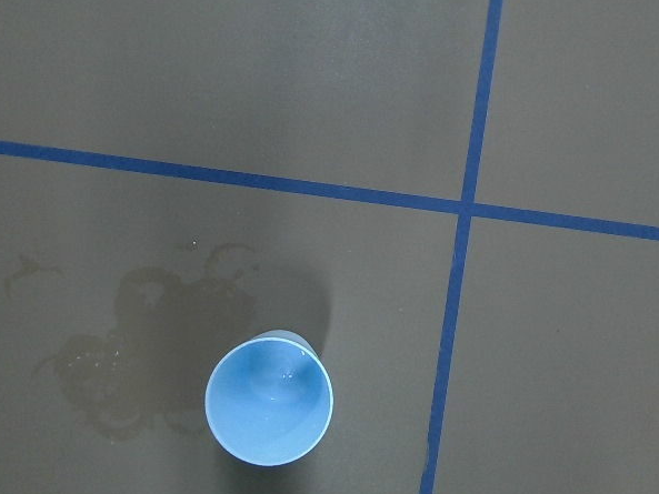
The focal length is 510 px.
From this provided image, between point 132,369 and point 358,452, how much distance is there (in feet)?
0.599

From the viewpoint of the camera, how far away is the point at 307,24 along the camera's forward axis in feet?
1.250

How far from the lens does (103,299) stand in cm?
38.3

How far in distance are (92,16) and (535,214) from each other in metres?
0.362

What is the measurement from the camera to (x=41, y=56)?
0.378 meters

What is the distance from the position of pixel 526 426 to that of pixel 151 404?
28.6cm

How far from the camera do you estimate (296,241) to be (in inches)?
15.17

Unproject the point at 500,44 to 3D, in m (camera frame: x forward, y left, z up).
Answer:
(0.384, -0.128, 0.151)

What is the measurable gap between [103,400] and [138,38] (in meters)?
0.272

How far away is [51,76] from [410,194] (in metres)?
0.281

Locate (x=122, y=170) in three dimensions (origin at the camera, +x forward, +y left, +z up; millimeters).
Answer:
(381, 154, 57)

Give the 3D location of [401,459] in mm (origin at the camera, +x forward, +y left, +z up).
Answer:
(392, -55, -163)

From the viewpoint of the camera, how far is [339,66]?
382 millimetres

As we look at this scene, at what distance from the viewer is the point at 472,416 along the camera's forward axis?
1.287 feet

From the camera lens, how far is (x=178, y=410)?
387mm

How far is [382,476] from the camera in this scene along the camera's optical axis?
39.2 cm

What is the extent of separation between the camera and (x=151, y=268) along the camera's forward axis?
0.383 metres

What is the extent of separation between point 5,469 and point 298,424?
23.4 cm
